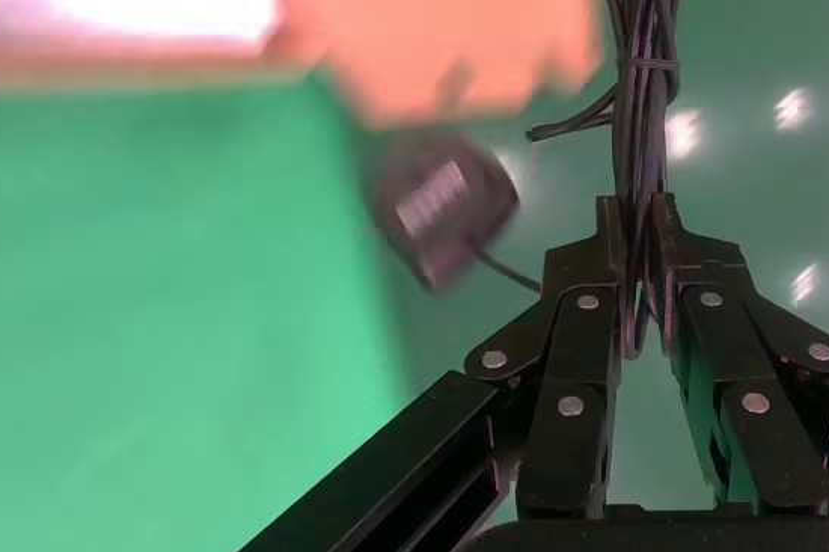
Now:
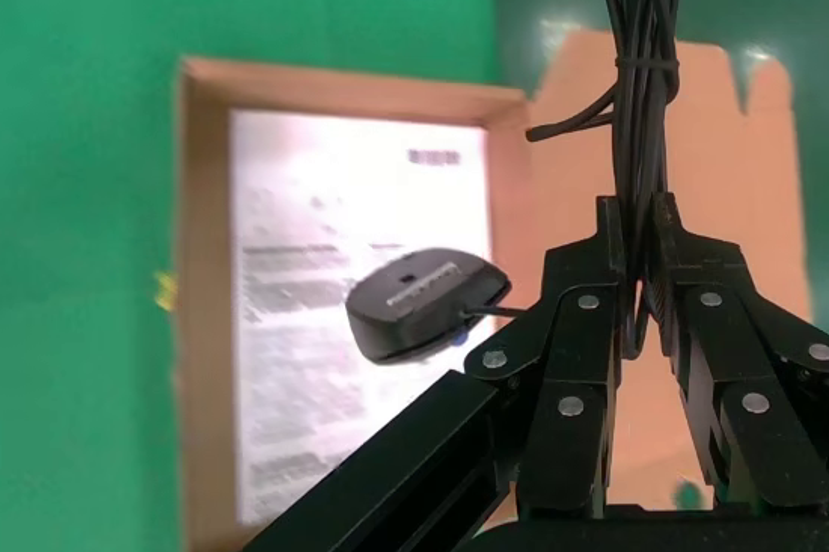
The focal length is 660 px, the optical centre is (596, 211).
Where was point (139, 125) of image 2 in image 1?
out of view
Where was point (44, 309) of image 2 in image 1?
out of view
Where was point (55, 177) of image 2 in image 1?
out of view
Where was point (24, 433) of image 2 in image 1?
out of view
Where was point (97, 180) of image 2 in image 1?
out of view
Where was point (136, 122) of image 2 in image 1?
out of view
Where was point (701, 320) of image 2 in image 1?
on the gripper
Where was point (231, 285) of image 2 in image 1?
out of view
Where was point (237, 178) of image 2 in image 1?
out of view
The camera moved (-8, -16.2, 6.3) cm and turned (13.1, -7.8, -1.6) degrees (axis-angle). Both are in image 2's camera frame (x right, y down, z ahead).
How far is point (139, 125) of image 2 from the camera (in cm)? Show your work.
Same point in image 1: out of view, so can't triangulate
Depth by eye ≈ 31.5 cm
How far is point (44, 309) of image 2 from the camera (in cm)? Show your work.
Same point in image 1: out of view, so can't triangulate
Depth by eye ≈ 28.3 cm
